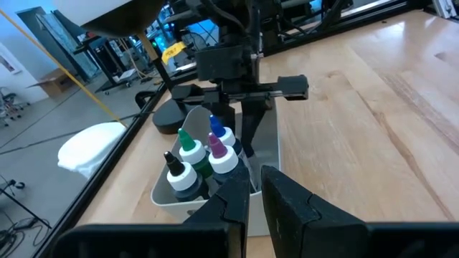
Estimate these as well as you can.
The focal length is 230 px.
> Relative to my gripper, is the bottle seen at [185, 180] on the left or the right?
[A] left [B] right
[A] left
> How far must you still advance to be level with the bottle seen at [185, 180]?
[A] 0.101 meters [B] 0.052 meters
[A] 0.101 meters
